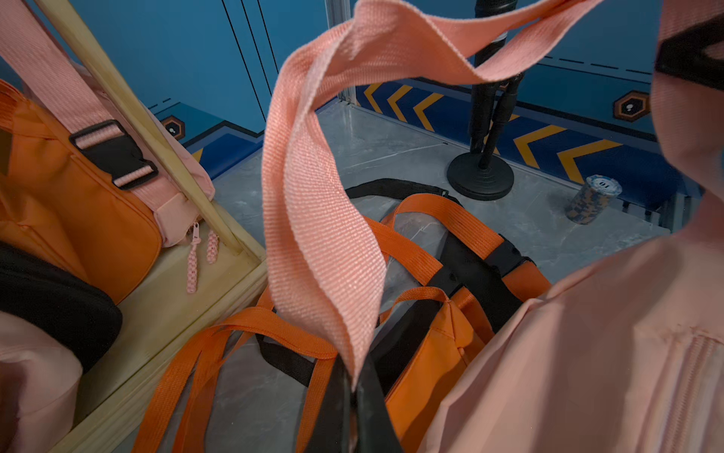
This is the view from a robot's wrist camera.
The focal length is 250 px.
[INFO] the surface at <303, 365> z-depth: 12.3 in
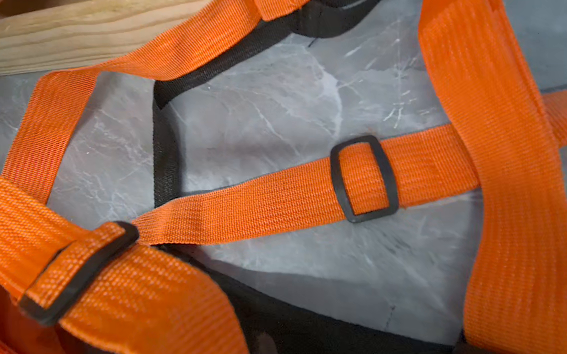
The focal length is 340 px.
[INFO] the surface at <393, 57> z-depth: 8.7 in
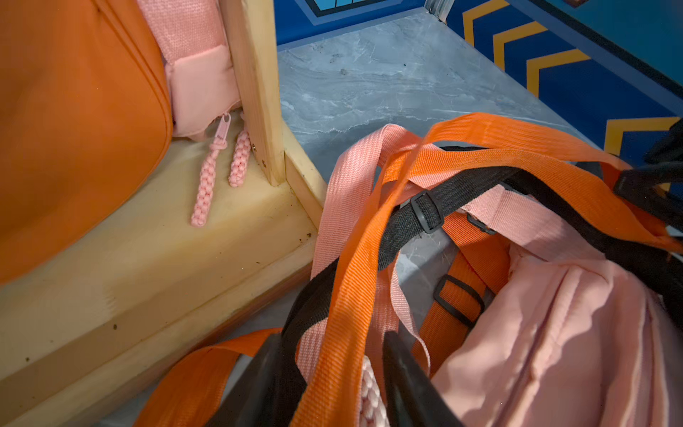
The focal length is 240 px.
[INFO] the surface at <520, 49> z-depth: 18.2 in
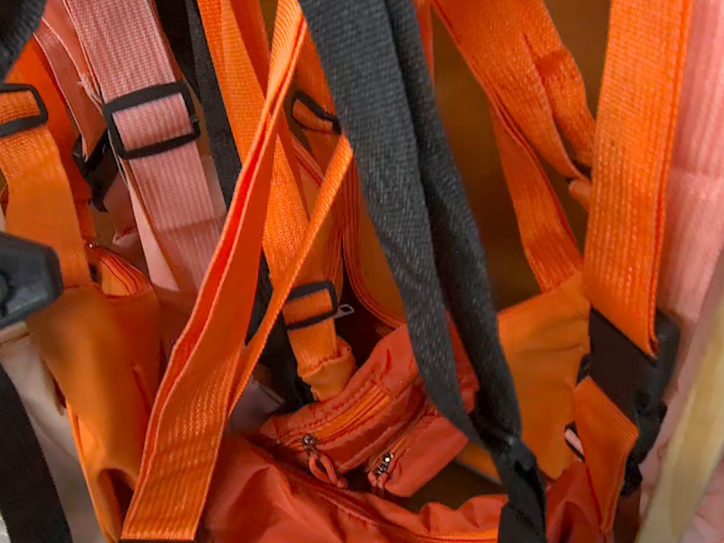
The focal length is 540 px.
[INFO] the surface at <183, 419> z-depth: 9.3 in
